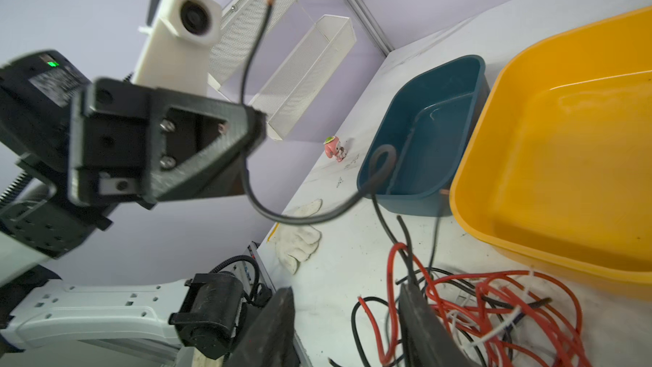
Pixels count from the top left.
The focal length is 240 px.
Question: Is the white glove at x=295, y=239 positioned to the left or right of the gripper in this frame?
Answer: Left

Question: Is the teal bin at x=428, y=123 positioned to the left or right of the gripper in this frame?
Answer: Right

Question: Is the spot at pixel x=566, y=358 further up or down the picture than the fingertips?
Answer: Down

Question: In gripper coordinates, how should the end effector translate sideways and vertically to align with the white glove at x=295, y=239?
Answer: Left: 9.4 cm / down: 27.8 cm

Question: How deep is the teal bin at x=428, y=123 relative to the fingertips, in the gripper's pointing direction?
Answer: 35.7 cm

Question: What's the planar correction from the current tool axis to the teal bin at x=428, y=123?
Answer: Right: 15.9 cm / down: 6.0 cm

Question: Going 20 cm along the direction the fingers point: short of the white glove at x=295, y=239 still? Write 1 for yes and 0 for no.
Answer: 1

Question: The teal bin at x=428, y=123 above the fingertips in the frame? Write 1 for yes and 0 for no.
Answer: 1

